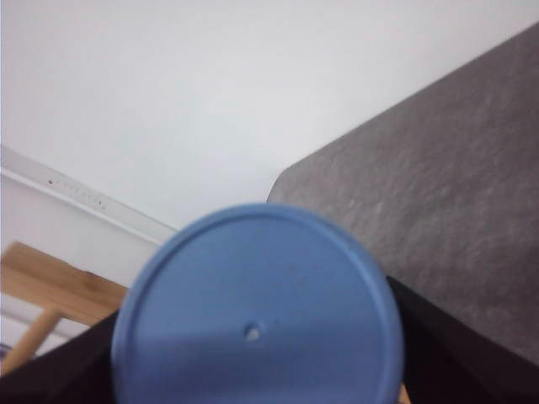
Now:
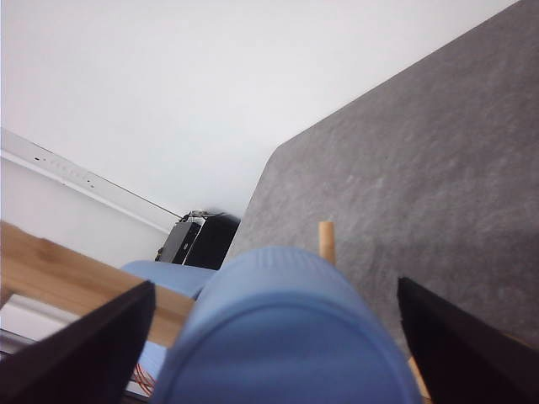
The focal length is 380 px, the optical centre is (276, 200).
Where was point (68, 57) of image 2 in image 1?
[84, 89]
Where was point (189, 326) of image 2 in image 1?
moved
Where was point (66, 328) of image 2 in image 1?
on the gripper
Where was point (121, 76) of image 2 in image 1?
[134, 105]
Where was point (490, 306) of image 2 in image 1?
[479, 326]
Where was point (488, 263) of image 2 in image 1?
[477, 285]
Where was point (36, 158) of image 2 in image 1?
[50, 182]
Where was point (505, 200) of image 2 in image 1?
[492, 227]
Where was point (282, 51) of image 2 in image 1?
[286, 84]
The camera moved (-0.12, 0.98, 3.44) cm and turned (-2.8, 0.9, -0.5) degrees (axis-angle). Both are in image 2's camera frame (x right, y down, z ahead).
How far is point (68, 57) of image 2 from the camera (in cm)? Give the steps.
Same point in image 1: (84, 89)
Lens distortion: small
Corrected for the turn = (84, 89) rotated by (2.8, -0.9, 0.5) degrees = (74, 66)
Shift in y = 66 - 57 = 9 px, too small to triangulate
Estimated depth ≈ 99.1 cm
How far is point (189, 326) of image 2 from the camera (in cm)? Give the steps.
Same point in image 1: it moved, so can't triangulate
Estimated depth ≈ 9.6 cm
